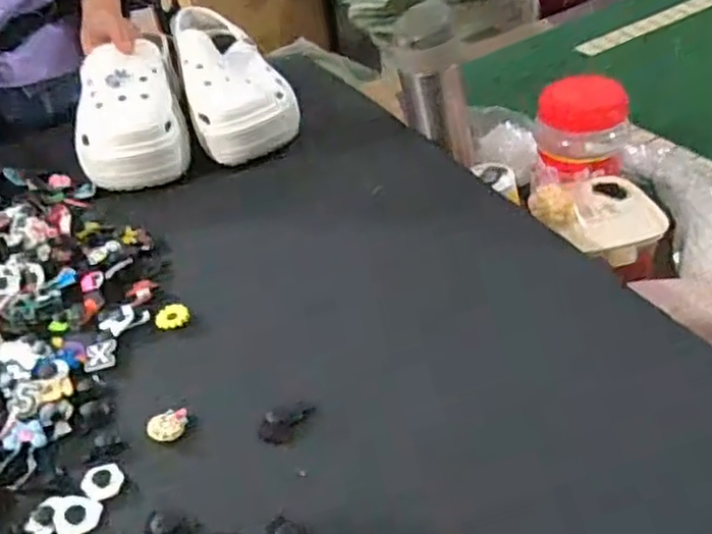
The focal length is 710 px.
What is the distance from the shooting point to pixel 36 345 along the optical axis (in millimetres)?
533

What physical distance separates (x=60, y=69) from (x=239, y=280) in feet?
1.422

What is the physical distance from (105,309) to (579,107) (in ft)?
1.622

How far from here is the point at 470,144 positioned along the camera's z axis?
0.798 m

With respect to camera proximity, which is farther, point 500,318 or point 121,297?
point 121,297

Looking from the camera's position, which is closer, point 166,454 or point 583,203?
point 166,454

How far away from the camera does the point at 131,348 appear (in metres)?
0.532

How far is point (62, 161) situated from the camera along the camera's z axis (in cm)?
87.0

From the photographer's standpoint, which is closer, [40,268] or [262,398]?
[262,398]

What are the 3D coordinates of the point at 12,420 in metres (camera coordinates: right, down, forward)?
(-0.224, 0.100, 0.469)

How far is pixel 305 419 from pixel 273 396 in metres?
0.035

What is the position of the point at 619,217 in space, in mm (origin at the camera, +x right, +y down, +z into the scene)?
(251, -47, 669)

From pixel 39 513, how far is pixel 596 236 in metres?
0.502

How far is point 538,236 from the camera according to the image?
0.585 metres

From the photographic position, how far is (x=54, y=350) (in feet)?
1.729

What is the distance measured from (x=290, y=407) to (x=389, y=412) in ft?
0.215

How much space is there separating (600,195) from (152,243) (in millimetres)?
438

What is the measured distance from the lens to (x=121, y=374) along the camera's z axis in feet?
1.679

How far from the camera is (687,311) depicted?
618 millimetres

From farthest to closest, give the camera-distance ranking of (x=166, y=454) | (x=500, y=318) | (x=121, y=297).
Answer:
(x=121, y=297)
(x=500, y=318)
(x=166, y=454)

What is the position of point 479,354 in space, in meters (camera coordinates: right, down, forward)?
(0.086, 0.061, 0.496)

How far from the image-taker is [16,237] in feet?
2.099

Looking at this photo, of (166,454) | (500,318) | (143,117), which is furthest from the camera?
(143,117)
